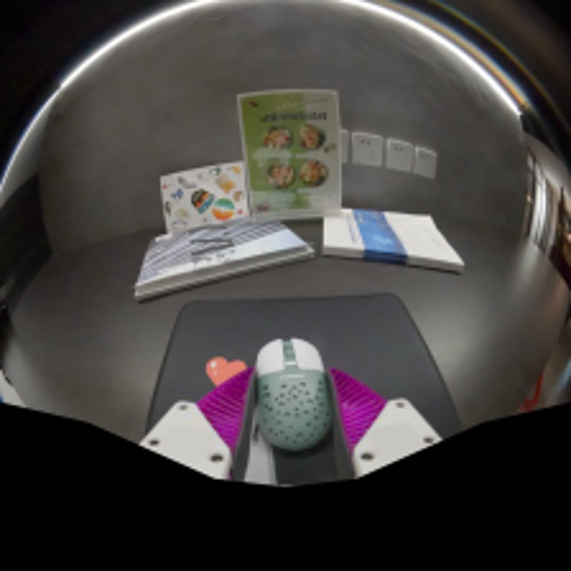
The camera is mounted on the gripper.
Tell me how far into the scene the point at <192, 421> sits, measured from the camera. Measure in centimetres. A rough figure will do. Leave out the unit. 8
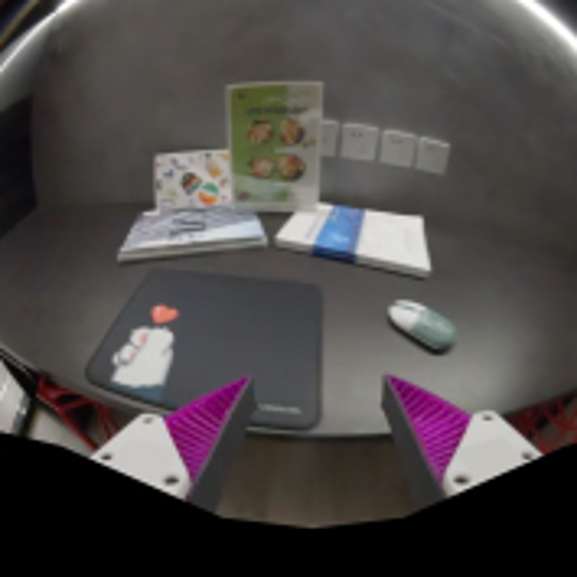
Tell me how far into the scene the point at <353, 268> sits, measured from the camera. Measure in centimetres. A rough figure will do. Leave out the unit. 51
